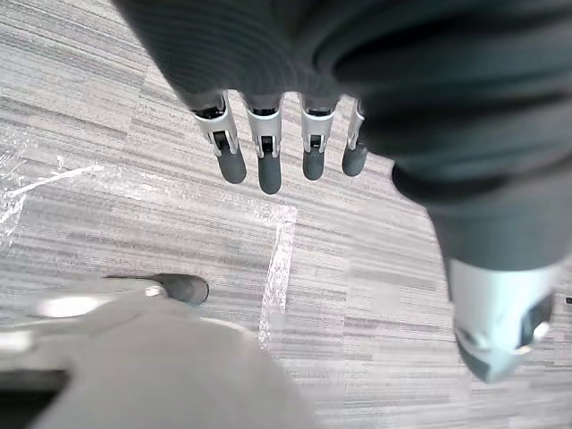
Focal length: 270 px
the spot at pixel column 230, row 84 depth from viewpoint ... 8 cm
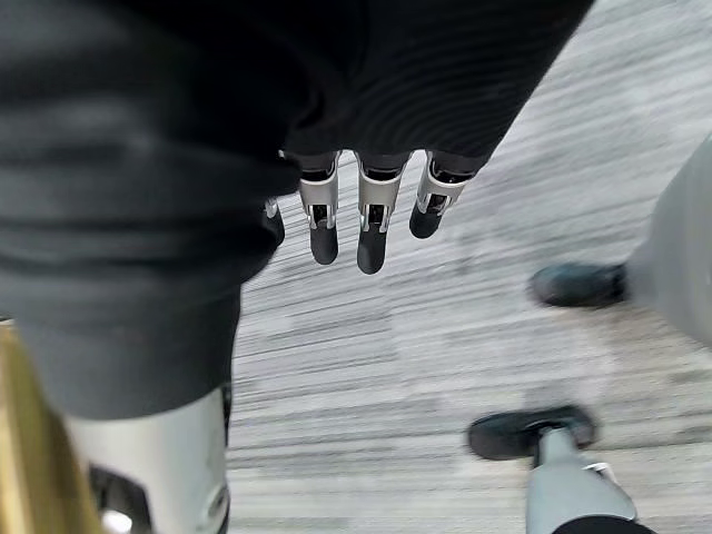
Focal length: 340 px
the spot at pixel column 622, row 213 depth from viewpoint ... 48 cm
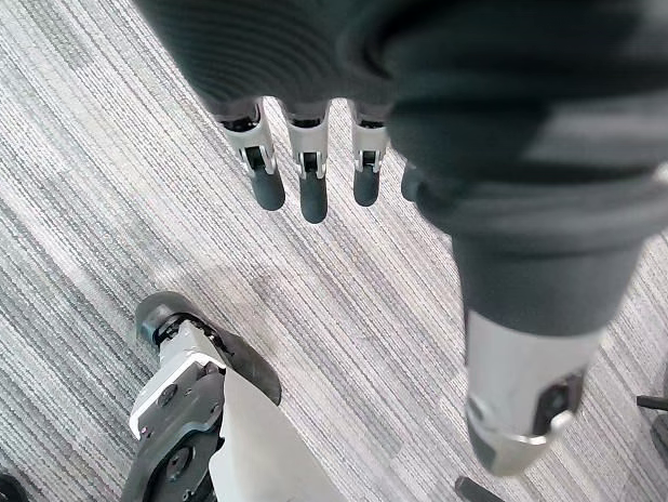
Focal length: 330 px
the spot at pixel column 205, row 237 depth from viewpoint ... 42 cm
